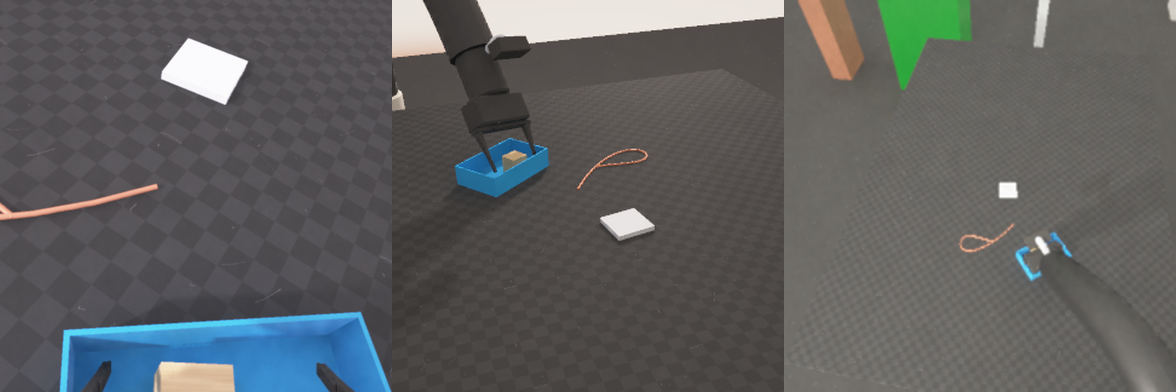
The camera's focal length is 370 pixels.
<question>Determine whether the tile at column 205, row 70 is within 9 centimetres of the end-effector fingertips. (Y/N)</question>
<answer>N</answer>
